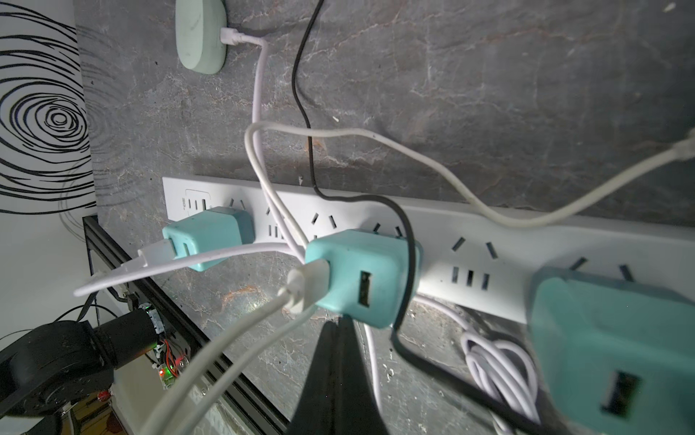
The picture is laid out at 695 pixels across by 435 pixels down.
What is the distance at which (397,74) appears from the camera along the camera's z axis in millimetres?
156

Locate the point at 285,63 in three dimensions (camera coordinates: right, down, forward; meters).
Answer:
(-0.049, -0.113, 0.194)

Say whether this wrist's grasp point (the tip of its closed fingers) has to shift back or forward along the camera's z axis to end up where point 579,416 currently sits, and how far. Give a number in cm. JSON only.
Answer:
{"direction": "back", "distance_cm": 2.3}

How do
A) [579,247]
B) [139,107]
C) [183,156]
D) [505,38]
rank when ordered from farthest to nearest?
[139,107] → [183,156] → [505,38] → [579,247]

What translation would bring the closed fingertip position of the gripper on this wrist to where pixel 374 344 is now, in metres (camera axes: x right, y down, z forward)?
(0.020, 0.039, 0.086)

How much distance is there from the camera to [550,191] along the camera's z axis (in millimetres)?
122

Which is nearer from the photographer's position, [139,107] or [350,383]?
[350,383]

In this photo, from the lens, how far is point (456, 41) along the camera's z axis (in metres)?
0.138

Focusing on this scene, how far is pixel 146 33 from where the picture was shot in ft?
1.034

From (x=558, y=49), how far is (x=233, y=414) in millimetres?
454

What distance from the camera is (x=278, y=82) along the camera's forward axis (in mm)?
199

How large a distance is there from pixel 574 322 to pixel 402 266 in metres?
0.056

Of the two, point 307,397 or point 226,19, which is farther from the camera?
point 226,19

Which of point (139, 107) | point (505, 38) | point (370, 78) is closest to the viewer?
point (505, 38)

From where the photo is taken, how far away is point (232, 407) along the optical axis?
0.317 m

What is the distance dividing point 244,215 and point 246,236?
0.015 m

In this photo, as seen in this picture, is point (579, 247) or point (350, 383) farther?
point (579, 247)

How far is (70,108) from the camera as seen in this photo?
1.520 feet

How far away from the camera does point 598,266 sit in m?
0.099

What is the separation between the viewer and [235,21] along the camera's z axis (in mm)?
217

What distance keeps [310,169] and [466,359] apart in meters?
0.159

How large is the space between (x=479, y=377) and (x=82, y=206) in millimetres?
748

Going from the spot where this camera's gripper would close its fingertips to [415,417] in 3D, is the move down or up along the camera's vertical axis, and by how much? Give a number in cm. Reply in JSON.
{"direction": "down", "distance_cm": 7.9}

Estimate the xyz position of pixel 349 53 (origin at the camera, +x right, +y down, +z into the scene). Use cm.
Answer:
(0.2, -10.6, 17.0)

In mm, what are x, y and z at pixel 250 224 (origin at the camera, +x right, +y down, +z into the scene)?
(-75, 7, 190)

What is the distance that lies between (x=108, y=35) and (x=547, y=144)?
594 millimetres

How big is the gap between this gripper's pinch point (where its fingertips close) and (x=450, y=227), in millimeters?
75
